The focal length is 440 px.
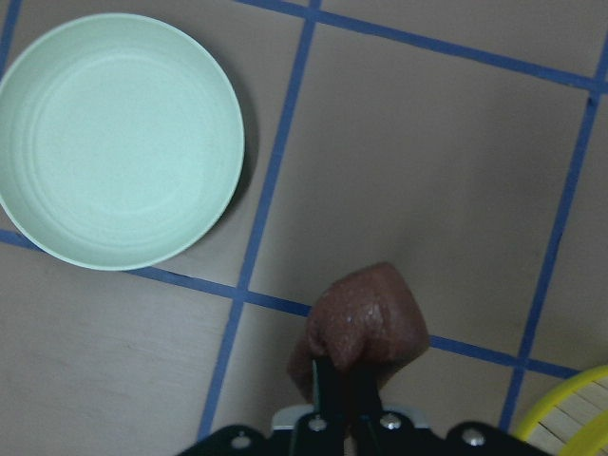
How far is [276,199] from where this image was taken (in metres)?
0.365

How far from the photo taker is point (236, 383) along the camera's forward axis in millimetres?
367

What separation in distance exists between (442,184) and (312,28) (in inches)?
6.62

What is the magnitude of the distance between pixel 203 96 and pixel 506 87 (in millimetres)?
250

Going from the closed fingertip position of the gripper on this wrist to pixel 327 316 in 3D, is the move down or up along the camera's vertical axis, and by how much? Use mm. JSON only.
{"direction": "up", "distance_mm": 28}

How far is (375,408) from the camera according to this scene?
0.408ft

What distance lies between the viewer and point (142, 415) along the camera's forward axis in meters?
0.368

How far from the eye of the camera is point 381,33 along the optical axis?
363 mm

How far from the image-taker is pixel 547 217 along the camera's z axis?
366 mm

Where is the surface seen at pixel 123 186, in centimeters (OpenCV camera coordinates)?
(-15.2, -3.3, 36.1)

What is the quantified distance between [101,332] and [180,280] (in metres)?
0.080

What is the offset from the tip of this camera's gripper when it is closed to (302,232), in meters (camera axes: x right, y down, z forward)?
(-0.016, -0.054, 0.205)

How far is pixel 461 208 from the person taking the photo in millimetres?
366

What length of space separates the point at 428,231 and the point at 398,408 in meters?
0.260

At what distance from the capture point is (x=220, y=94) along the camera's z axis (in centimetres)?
34.8

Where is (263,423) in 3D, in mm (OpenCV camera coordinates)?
(-37, 164, 368)

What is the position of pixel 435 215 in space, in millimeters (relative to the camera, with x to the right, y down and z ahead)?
(106, -10, 366)

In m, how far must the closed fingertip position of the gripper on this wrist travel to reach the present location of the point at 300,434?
0.053

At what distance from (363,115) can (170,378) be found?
0.892 feet

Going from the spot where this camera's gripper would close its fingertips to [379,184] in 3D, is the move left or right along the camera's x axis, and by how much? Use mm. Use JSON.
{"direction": "right", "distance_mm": 47}

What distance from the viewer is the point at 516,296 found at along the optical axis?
0.367 m

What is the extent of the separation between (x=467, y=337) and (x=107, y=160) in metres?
0.333
